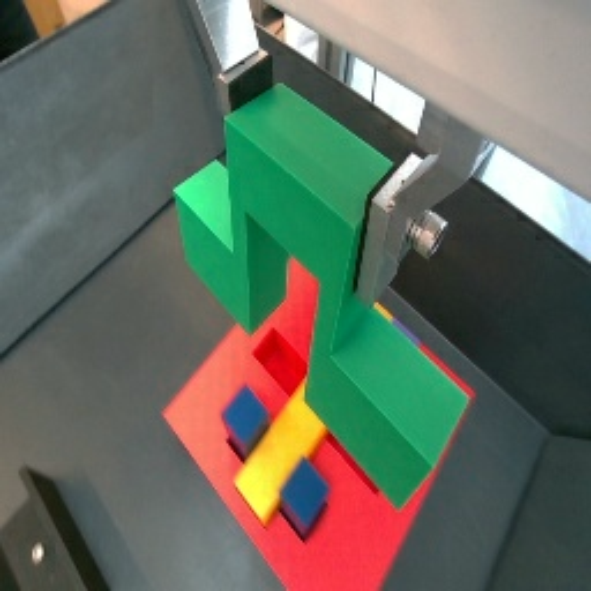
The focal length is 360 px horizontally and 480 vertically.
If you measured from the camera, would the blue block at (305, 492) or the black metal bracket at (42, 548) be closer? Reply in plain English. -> Between the black metal bracket at (42, 548) and the blue block at (305, 492), the nearer to the camera turns out to be the blue block.
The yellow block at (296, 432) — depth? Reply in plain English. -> From where the picture was taken, the yellow block at (296, 432) is about 33.1 centimetres away.
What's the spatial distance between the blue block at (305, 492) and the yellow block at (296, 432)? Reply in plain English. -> The distance from the blue block at (305, 492) to the yellow block at (296, 432) is 5.2 centimetres.
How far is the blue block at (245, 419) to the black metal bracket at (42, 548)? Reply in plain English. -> The direct distance between the blue block at (245, 419) and the black metal bracket at (42, 548) works out to 24.1 centimetres.
